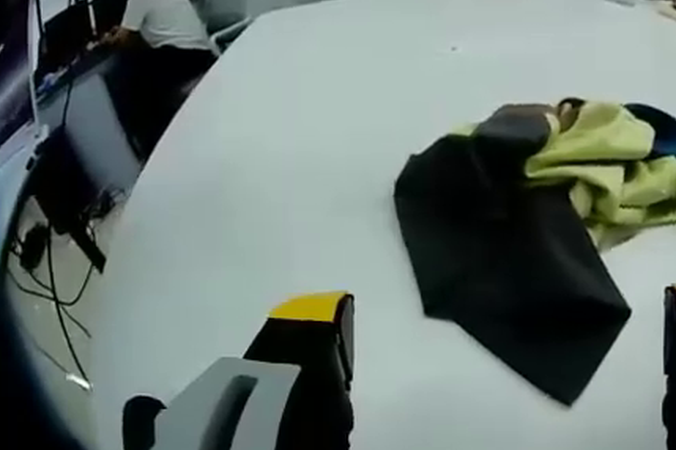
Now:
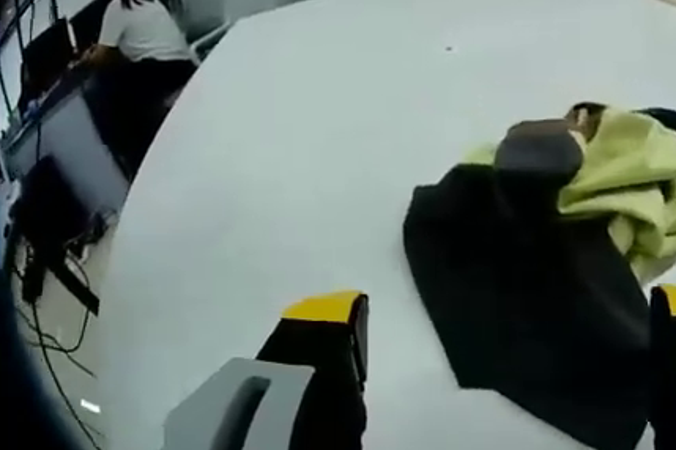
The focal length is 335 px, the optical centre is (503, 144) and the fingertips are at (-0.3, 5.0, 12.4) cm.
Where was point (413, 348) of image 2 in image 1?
[397, 298]
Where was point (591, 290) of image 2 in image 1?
[550, 245]
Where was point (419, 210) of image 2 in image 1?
[411, 173]
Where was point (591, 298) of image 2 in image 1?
[550, 251]
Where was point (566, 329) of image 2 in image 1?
[525, 277]
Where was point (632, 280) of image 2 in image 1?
[587, 239]
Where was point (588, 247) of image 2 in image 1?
[551, 209]
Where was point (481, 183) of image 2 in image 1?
[461, 149]
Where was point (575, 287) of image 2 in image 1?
[535, 239]
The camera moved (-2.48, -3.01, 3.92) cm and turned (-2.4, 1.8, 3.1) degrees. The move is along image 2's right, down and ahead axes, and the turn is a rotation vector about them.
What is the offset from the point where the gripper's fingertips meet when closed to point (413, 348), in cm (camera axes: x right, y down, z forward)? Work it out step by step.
In image 1: (397, 298)
Lens distortion: too large to triangulate
Estimated depth ≈ 16.0 cm
Right of the camera ≈ -5.1 cm
Down from the camera ≈ 11.6 cm
From the fingertips = (right, down, depth) − fingertips = (-5.1, 11.6, 16.0) − (-0.3, 5.0, 12.4) = (-4.8, 6.6, 3.6) cm
Would closing now pinch that exact spot? no
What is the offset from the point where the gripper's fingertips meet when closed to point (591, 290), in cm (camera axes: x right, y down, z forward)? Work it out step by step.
In image 1: (550, 245)
Lens distortion: too large to triangulate
Estimated depth ≈ 17.3 cm
Right of the camera ≈ 5.0 cm
Down from the camera ≈ 8.3 cm
From the fingertips = (right, down, depth) − fingertips = (5.0, 8.3, 17.3) − (-0.3, 5.0, 12.4) = (5.3, 3.3, 4.9) cm
Would closing now pinch that exact spot? no
